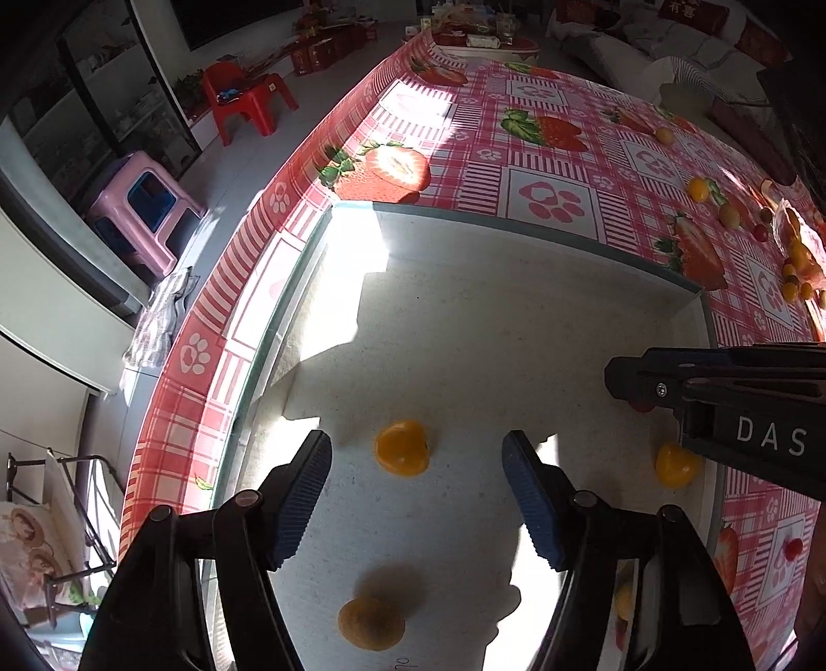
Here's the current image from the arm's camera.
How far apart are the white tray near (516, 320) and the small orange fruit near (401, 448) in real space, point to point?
Approximately 8 cm.

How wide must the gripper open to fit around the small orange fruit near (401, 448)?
roughly 2 cm

